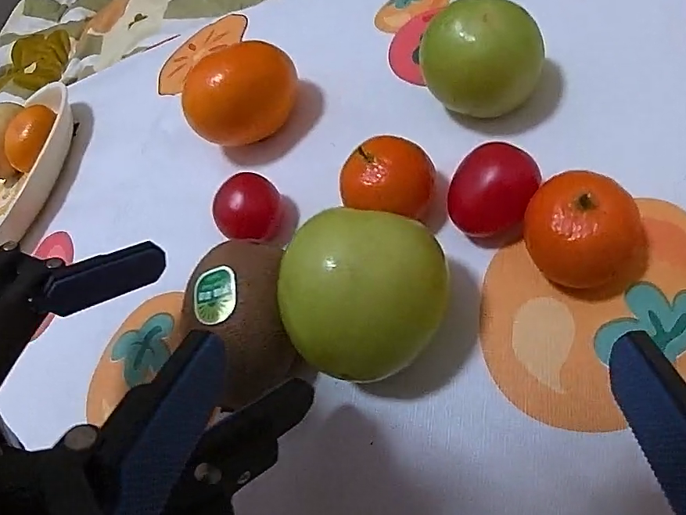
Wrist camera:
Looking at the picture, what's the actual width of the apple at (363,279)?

roughly 0.051 metres

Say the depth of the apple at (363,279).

roughly 0.130 metres

